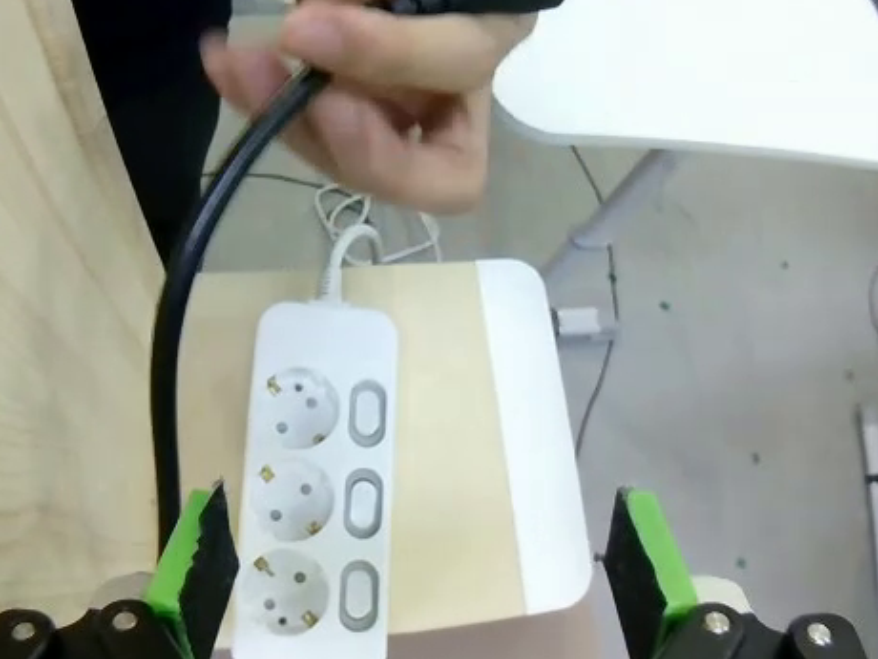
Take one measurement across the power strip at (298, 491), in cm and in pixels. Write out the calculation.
Physical span ~ 6.7 cm
Edges: (242, 489), (391, 496)
Span in the image = sqrt((391 - 242)**2 + (496 - 489)**2) = 149 px
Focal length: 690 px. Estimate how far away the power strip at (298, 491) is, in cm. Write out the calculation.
Distance from the camera = focal length * physical span / span in the image = 690 * 6.7 / 149 = 31.0 cm
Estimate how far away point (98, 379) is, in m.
0.223
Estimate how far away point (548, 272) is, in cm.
107.0
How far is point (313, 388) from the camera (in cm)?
31.5
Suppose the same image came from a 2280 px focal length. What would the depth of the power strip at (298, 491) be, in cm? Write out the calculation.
Distance from the camera = focal length * physical span / span in the image = 2280 * 6.7 / 149 = 102.5 cm
